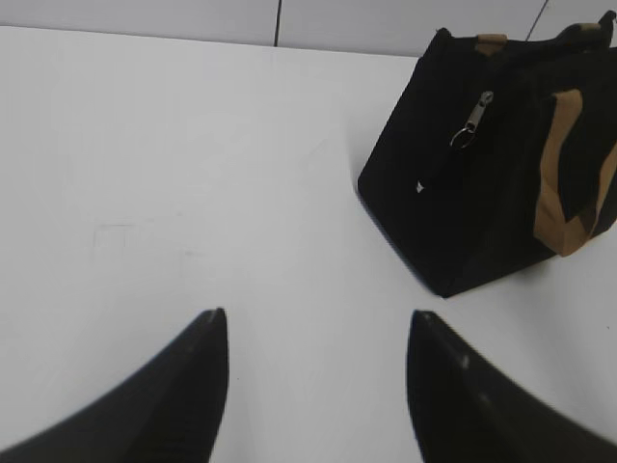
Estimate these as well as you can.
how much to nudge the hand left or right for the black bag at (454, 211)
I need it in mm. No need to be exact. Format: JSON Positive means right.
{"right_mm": 113}

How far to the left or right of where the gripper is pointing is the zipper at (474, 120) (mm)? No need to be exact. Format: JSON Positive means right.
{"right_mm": 113}

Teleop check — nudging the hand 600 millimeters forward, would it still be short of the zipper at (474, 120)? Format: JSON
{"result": false}

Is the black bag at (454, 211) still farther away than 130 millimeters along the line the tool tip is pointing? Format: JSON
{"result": true}

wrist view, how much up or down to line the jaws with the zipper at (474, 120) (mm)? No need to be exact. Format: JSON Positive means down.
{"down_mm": -19}

